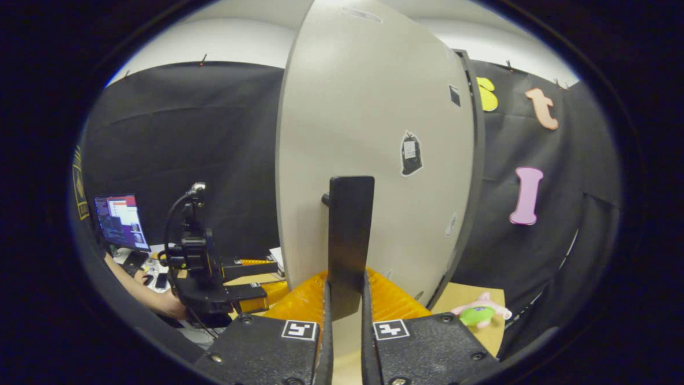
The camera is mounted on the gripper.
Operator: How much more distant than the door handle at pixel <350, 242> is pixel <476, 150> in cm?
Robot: 18.6 centimeters
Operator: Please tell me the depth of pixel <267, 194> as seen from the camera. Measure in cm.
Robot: 71.4 centimeters
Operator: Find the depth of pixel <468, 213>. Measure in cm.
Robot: 33.0 centimeters
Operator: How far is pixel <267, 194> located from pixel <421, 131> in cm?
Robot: 66.8 centimeters
